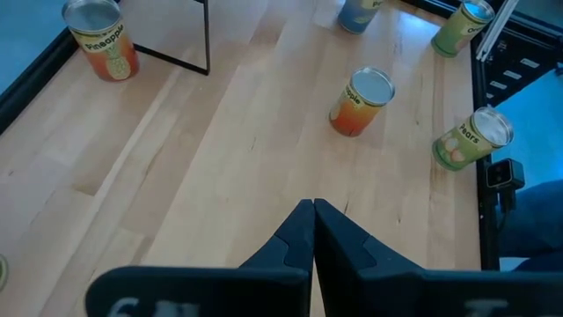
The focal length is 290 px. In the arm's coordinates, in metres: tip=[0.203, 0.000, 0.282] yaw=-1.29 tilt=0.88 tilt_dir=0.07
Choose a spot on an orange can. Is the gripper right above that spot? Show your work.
Orange can: at (368, 92)
Spot straight below the gripper: (236, 285)
Offset right in the picture ≈ 0.157 m
Offset up in the picture ≈ 0.247 m
Picture right, in the arm's axes = (cos(yaw), sin(yaw)) = (cos(-1.29), sin(-1.29)) = (0.277, -0.961)
Picture up, in the arm's axes = (-sin(yaw), cos(yaw)) = (0.961, 0.277)
Move = offset right × picture right + offset up × picture up = 0.157 × (0.277, -0.961) + 0.247 × (0.961, 0.277) = (0.281, -0.082) m
Goal = tip + move = (0.203, 0.000) + (0.281, -0.082) = (0.484, -0.082) m
Length of the move = √(0.281² + (-0.082)²) = 0.293 m
Lined up (within 0.02 m)? 0.293 ≥ 0.02, so no
